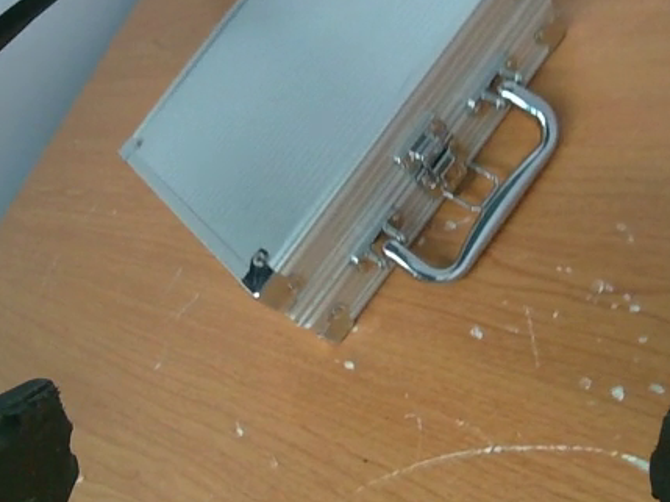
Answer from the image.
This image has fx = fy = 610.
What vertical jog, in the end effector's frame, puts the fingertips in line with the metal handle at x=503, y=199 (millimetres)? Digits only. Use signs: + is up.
-55
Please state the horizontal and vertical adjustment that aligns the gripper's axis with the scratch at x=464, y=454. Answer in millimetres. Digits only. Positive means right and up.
40, -130
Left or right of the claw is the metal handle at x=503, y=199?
right
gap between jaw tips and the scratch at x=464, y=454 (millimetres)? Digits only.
171
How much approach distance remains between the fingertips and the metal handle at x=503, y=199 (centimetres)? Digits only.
18.5
